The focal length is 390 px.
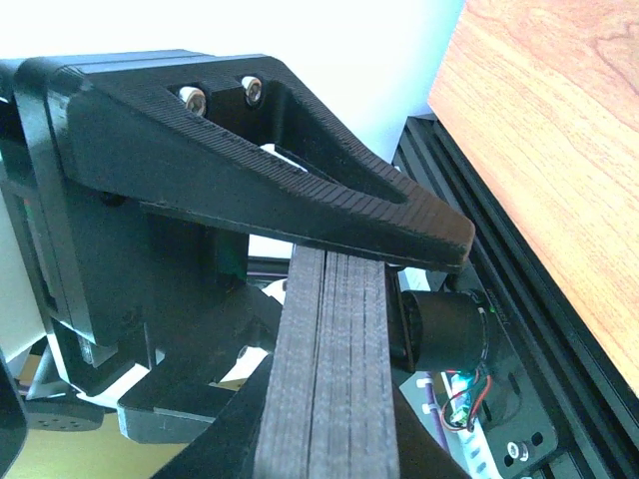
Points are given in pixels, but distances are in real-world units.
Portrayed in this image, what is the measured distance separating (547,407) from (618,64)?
202 millimetres

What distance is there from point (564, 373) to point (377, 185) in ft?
0.736

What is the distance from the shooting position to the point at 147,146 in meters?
0.067

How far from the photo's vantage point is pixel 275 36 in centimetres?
43.6

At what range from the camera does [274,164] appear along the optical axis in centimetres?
7.2

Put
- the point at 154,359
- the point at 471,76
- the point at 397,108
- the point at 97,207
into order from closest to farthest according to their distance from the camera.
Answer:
the point at 97,207 → the point at 154,359 → the point at 471,76 → the point at 397,108

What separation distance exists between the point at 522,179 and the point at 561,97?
0.189 ft

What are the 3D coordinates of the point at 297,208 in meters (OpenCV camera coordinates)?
(-0.004, -0.006, 0.070)

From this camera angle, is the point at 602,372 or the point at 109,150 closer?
the point at 109,150

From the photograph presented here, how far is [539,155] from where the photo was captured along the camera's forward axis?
26.5 cm

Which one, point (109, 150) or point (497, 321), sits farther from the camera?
point (497, 321)

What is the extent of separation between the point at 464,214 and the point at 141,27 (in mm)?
390

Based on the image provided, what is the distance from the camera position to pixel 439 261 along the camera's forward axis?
7.7 cm

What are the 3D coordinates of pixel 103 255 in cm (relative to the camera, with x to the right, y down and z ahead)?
(-5.1, 0.4, 9.1)

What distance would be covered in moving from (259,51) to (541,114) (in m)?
0.313

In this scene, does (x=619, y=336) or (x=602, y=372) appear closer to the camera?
(x=619, y=336)

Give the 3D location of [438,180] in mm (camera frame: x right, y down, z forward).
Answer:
(126, -63, 416)

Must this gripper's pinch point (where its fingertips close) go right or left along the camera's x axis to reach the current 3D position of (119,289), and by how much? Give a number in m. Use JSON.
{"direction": "left", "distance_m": 0.053}

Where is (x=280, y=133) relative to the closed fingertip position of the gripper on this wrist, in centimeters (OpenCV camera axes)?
(-1.2, -6.3, 1.3)

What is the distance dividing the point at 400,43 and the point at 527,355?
36.1 cm

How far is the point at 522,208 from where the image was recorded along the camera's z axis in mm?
276

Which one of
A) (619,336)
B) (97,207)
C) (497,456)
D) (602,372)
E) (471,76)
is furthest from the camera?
(471,76)

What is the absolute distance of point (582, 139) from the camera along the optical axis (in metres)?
0.231

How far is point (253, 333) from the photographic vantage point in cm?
14.9

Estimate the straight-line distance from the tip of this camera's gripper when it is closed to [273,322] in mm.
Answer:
57

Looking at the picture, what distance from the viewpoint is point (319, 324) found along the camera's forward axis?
0.070 meters

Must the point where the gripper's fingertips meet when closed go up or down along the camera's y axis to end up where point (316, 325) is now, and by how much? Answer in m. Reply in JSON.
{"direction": "up", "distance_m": 0.018}
